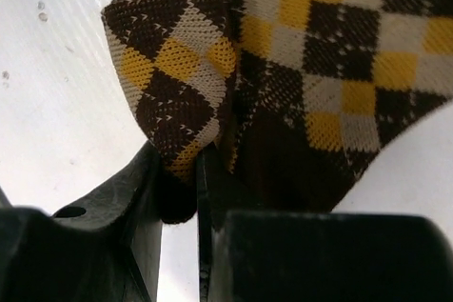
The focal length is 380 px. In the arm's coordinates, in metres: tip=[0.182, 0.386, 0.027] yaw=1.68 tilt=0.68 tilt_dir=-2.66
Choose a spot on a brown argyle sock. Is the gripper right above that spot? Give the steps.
Brown argyle sock: at (346, 24)
Spot straight below the gripper: (194, 130)
Error right in the picture ≈ 0.058 m
Error up in the picture ≈ 0.047 m
Picture right, in the arm's axes = (cos(yaw), sin(yaw)) = (cos(1.68), sin(1.68)) = (-0.109, 0.994)
Picture up, in the arm's axes = (-sin(yaw), cos(yaw)) = (-0.994, -0.109)
Move = error right · picture right + error up · picture up = 0.058 · (-0.109, 0.994) + 0.047 · (-0.994, -0.109) = (-0.053, 0.053) m
New position = tip + move = (0.182, 0.386) + (-0.053, 0.053) = (0.129, 0.439) m
Distance to move = √((-0.053)² + 0.053²) = 0.075 m
Lined up (within 0.02 m)? 0.075 ≥ 0.02, so no
